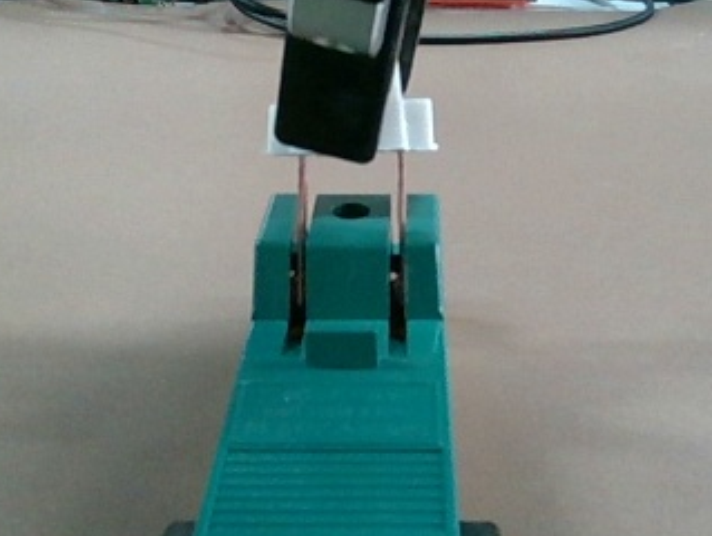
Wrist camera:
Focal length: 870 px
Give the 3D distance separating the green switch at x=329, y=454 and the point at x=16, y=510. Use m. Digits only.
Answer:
0.08
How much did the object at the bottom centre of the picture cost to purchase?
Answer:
Its price cannot be determined from the photograph.
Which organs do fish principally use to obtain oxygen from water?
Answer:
Fish principally use their gills to obtain oxygen from water.
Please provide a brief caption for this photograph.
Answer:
Green device with copper-coloured blades
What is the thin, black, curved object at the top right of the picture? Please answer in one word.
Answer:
Cable
